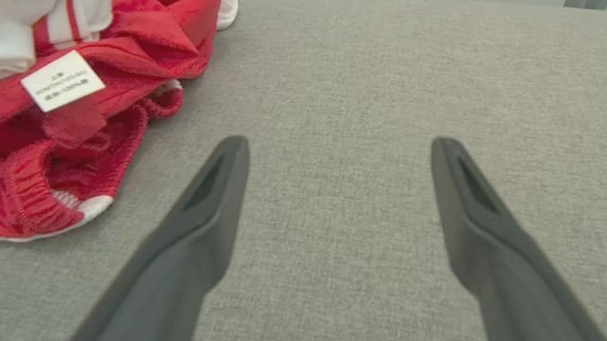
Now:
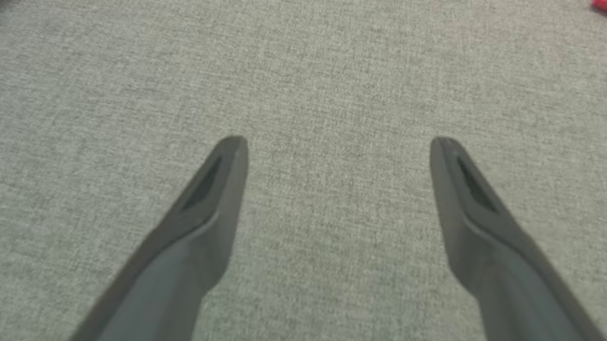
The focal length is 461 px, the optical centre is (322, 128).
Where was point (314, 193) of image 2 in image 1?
out of view
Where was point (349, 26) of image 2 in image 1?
[413, 222]
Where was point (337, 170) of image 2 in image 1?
out of view
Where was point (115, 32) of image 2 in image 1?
hidden
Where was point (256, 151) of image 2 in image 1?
out of view
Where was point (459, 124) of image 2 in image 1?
hidden
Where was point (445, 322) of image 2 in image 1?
out of view
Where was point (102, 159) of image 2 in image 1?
out of view
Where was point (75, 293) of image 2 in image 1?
out of view
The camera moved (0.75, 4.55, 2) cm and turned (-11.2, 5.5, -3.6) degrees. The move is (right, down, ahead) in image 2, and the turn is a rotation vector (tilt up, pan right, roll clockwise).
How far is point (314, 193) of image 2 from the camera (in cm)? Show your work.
Match in image 1: out of view, so can't triangulate
Depth ≈ 14.7 cm
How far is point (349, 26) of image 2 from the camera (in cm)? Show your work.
Match in image 1: (413, 222)
Lens distortion: small
With the camera's turn undone = (413, 222) rotated by (11.2, -5.5, 3.6) degrees = (363, 134)
Parallax in y = 134 - 26 = 108 px
Pixels from centre = 134 - 128 = 6 px
Depth = (focal length · move down - pixels from centre · move ahead) / parallax = (461 · 4.55 - 6 · 2) / 108 = (2097.55 - 12) / 108 = 2085.55 / 108 = 19.3 cm
